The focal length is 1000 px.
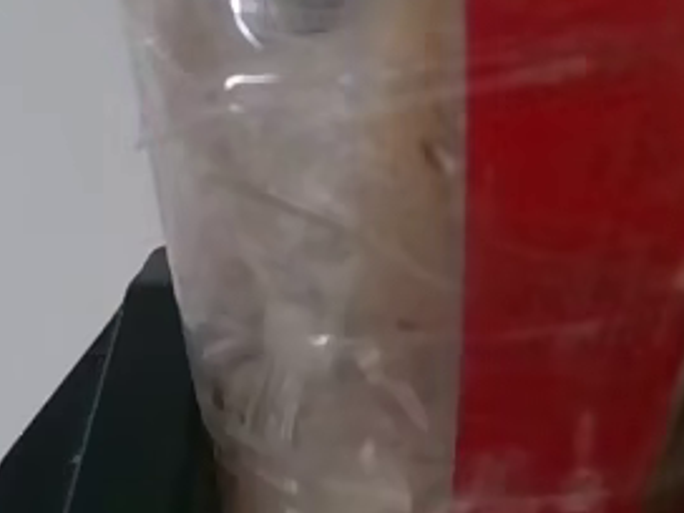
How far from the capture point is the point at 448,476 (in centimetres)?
6.4

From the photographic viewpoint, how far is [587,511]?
0.065 meters

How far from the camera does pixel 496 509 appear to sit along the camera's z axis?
0.065 m

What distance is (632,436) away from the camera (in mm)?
63

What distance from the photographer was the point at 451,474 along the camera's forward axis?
6.3 centimetres

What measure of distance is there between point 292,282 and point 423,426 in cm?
1.2

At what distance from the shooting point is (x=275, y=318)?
0.063 meters

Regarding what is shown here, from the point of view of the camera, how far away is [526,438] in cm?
6.2

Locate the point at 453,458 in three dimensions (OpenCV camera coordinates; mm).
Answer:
(7, 12, 63)

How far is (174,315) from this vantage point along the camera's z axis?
0.072 metres

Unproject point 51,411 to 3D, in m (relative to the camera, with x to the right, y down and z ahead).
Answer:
(-0.020, 0.010, 0.069)

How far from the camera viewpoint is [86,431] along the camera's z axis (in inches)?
2.61

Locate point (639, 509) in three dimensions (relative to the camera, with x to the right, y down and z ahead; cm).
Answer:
(1.9, 1.6, 6.7)
